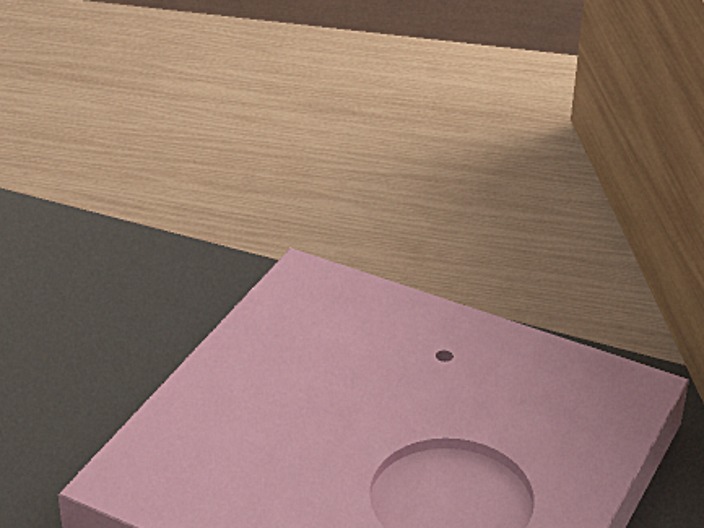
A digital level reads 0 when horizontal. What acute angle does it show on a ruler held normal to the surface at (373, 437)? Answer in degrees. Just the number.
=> 90
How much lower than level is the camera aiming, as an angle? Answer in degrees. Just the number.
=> 37
